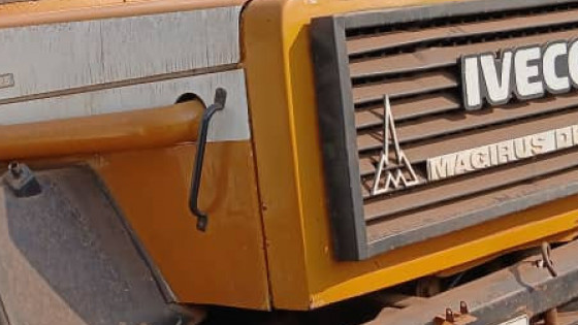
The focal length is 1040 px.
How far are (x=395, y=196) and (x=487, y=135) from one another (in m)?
0.34

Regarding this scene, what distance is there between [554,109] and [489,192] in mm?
317

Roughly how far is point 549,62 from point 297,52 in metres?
0.81

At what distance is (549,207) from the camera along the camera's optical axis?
2.91 m

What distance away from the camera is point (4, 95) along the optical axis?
9.36 feet

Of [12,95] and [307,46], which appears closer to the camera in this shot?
[307,46]

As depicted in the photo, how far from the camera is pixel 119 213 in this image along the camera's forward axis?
2.63 m

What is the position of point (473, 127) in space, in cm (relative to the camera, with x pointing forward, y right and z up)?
(263, 45, 9)

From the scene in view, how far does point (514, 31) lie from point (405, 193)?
55cm

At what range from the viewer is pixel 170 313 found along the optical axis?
2.53m

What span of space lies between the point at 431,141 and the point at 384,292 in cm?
43

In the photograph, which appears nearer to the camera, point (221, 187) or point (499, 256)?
point (221, 187)

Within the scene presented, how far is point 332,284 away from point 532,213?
28.6 inches

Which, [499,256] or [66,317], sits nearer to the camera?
[66,317]

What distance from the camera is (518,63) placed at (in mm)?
2706

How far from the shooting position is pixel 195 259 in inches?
99.5

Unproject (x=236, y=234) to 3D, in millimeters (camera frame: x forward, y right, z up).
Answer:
(2436, -123, -169)

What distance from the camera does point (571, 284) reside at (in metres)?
2.80

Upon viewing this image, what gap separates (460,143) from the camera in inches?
103

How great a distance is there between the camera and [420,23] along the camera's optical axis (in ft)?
8.25

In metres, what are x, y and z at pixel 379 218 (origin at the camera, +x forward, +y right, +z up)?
(2.43, 0.20, -0.13)
